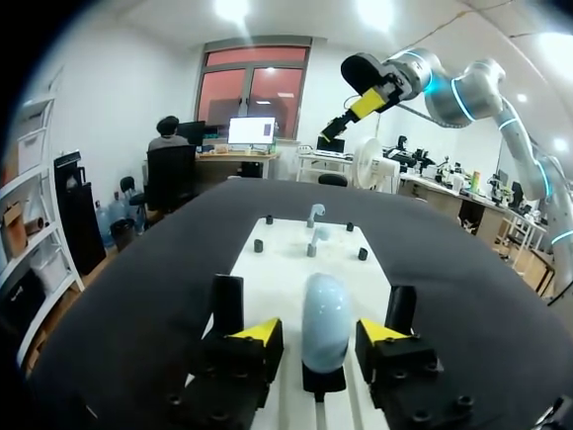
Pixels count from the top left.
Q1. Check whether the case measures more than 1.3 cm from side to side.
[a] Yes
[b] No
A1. a

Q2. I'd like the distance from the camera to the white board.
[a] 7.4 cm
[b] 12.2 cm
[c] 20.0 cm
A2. c

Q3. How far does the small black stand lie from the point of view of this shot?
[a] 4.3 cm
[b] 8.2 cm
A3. b

